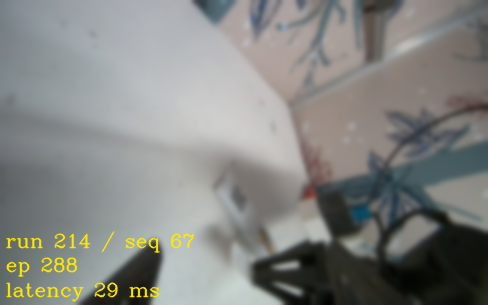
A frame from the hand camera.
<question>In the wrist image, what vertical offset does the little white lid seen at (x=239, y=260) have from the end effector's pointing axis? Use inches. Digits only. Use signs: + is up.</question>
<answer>-4.9</answer>
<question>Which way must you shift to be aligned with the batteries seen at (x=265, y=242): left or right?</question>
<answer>right</answer>
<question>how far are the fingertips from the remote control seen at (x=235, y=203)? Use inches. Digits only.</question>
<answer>7.4</answer>
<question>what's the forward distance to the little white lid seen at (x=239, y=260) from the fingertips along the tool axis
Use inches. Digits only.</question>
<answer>2.8</answer>
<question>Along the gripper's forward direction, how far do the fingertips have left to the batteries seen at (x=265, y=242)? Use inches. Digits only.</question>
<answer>5.7</answer>
